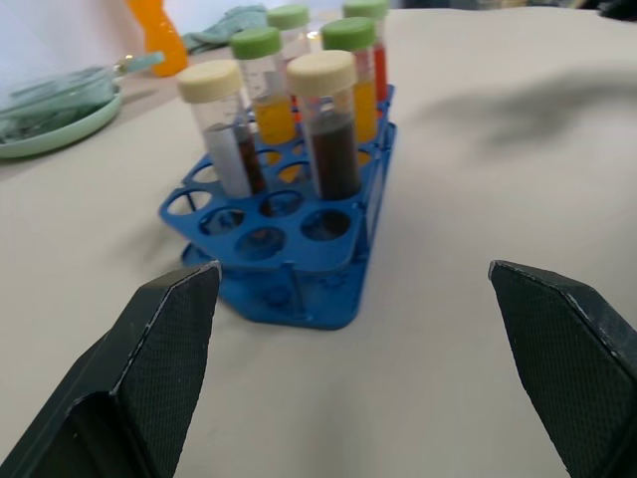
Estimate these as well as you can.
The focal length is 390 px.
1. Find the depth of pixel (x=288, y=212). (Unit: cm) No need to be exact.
roughly 23 cm
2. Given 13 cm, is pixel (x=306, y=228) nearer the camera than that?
no
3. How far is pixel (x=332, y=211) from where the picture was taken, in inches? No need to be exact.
roughly 9 in
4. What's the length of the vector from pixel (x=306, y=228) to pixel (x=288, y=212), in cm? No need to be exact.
roughly 2 cm
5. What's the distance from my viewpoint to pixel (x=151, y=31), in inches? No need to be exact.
roughly 24 in
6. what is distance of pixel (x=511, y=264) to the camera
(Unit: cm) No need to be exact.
roughly 9 cm
